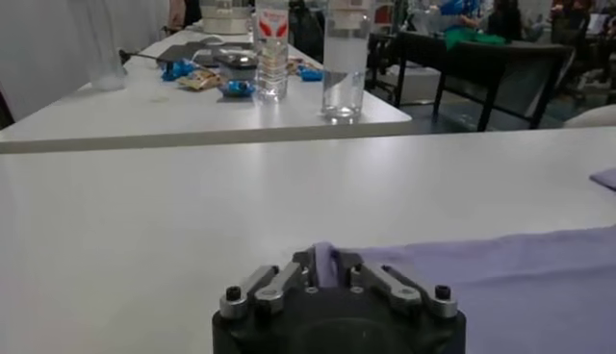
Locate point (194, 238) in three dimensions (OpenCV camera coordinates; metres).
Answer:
(-0.088, 0.043, 0.246)

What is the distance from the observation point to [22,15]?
158.9 centimetres

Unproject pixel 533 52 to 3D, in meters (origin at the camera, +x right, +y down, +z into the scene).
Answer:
(1.419, -0.815, 1.976)

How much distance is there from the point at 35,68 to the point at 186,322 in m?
2.122

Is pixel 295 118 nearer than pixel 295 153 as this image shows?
No

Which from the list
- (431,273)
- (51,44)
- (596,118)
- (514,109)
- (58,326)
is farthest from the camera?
(514,109)

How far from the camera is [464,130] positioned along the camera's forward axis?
2832mm

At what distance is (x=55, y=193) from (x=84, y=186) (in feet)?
0.076

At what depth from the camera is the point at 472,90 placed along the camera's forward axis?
2.668m

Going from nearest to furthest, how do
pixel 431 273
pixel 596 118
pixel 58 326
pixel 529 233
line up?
pixel 58 326, pixel 431 273, pixel 529 233, pixel 596 118

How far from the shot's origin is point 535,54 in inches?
78.13

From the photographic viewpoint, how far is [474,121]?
3035mm

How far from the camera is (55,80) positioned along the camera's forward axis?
1837 millimetres

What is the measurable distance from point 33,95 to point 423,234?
2.116m

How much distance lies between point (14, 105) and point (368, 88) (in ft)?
10.669

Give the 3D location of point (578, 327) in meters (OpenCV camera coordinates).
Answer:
(0.159, 0.086, 0.185)

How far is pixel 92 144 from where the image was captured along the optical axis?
416 mm

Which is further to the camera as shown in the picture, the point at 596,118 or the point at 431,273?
the point at 596,118

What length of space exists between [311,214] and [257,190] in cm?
6.3

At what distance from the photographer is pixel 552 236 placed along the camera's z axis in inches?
10.22

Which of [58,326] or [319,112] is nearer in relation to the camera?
[58,326]

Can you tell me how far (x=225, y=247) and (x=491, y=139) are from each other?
40.2 cm

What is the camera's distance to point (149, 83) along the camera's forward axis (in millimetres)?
686
